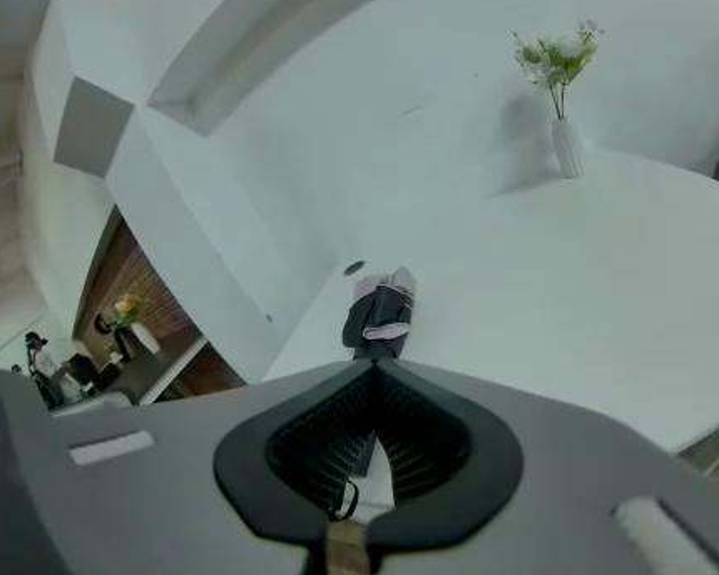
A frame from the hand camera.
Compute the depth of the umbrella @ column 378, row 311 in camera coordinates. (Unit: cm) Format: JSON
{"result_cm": 32.0}
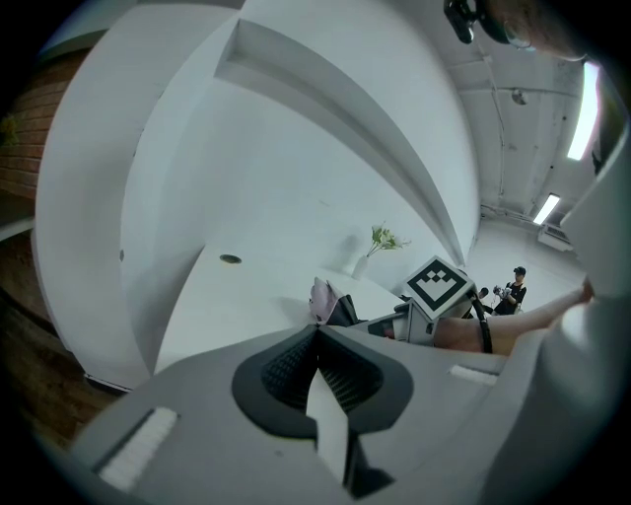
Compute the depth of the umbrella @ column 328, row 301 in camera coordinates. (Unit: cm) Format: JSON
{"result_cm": 25.5}
